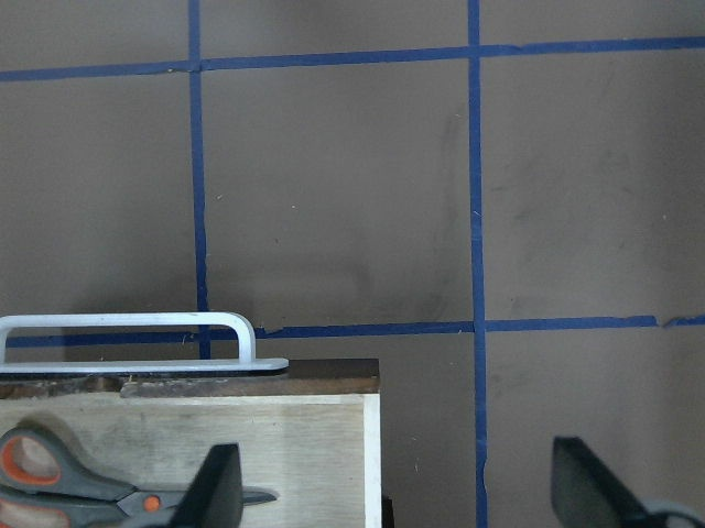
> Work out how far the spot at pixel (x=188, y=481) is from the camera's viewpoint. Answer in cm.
33.9
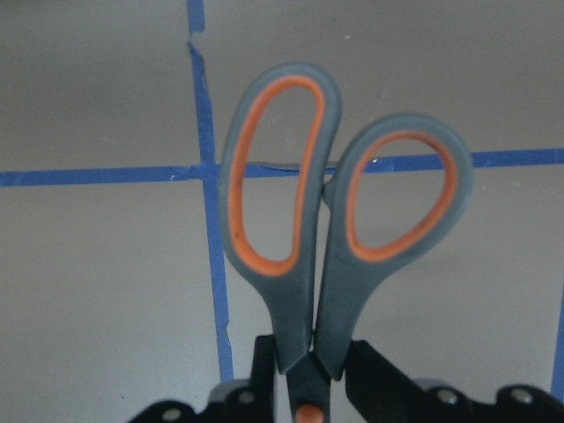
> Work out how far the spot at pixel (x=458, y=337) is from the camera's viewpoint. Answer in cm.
28.6
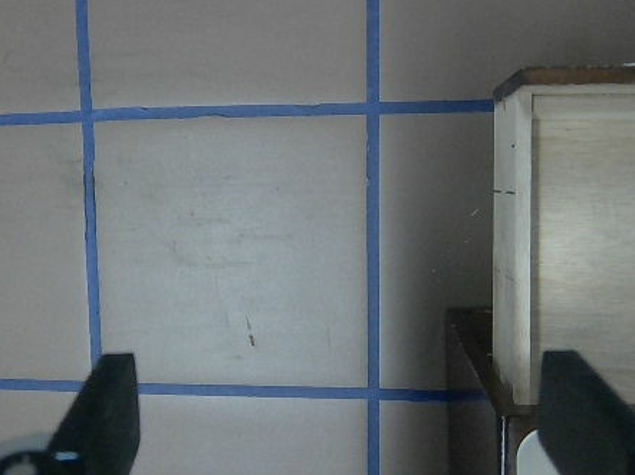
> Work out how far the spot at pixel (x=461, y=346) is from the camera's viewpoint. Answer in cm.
47.0
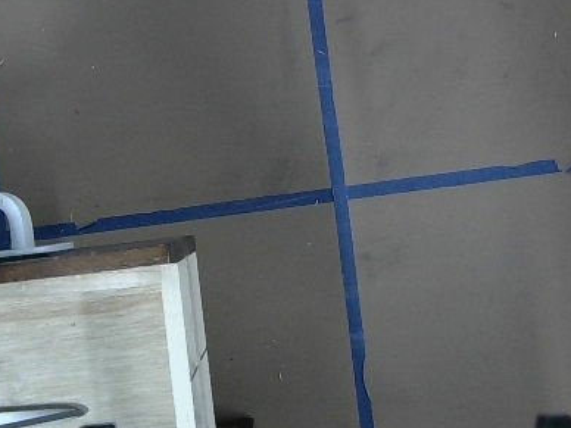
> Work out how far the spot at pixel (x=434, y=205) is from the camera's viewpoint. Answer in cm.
48.5
